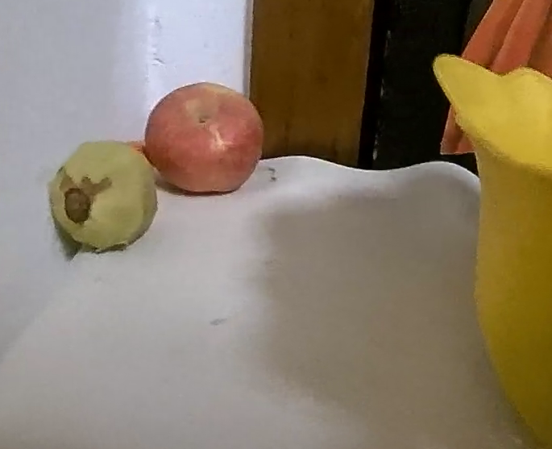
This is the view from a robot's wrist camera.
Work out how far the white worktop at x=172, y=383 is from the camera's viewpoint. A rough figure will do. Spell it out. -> Twenty centimetres
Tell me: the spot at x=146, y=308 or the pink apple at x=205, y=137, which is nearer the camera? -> The spot at x=146, y=308
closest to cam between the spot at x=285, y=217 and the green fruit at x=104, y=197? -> The green fruit at x=104, y=197
